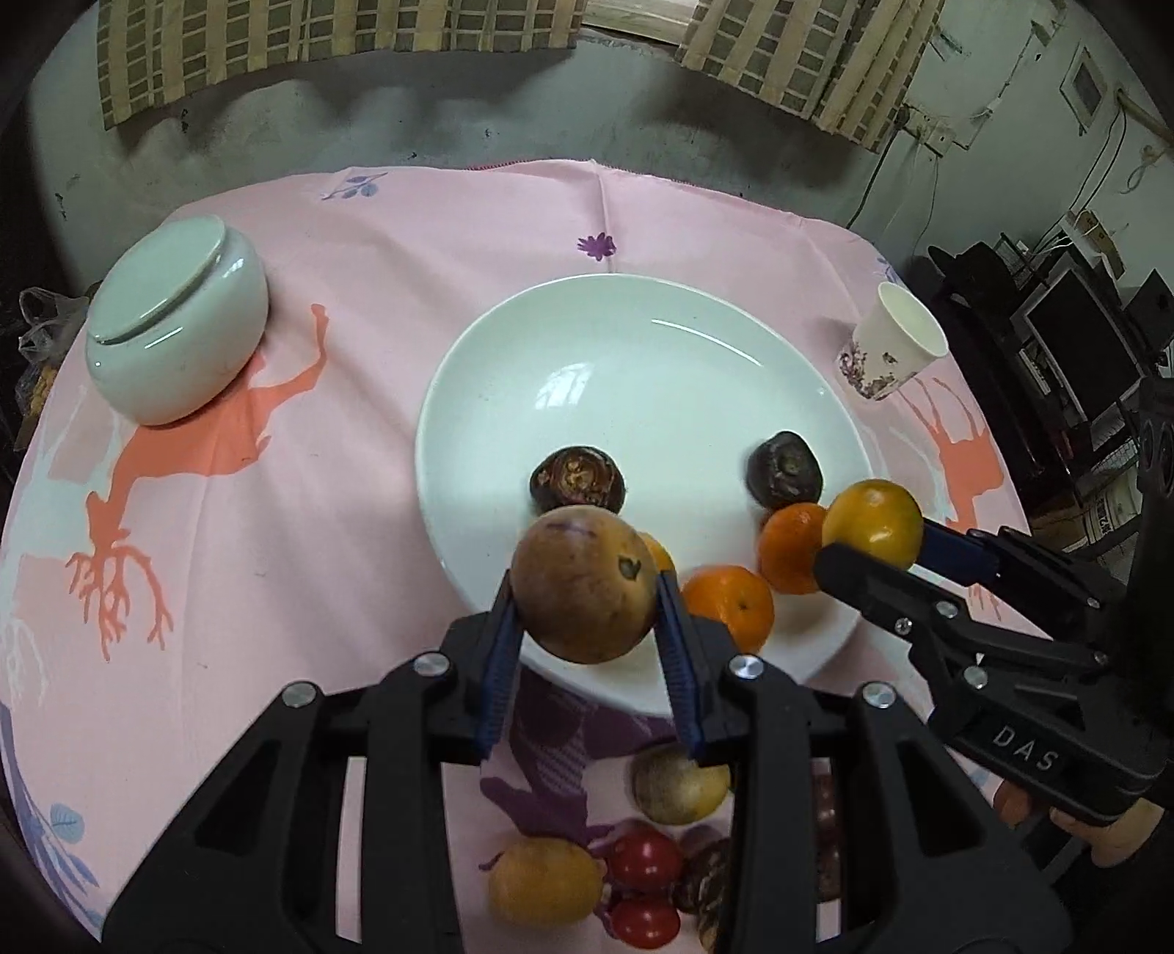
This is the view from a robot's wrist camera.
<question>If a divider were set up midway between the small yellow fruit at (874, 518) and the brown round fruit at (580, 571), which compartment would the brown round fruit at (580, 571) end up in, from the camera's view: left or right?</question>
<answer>Left.</answer>
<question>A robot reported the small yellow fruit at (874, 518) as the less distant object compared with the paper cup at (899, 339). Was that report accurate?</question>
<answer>Yes.</answer>
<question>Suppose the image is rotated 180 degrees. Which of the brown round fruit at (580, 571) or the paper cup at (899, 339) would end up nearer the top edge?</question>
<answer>The brown round fruit.</answer>
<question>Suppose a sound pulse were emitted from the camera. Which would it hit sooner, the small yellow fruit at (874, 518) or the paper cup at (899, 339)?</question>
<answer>The small yellow fruit.</answer>
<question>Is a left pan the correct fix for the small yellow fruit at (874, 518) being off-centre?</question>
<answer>No.</answer>
